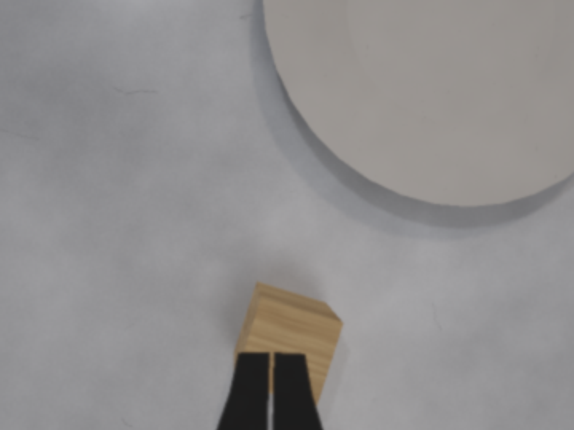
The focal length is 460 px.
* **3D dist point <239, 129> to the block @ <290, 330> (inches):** 3.2
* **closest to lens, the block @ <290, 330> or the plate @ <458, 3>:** block
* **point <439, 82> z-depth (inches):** 7.5
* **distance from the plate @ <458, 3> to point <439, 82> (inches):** 1.3
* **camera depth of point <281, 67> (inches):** 6.7
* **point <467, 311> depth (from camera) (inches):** 7.9
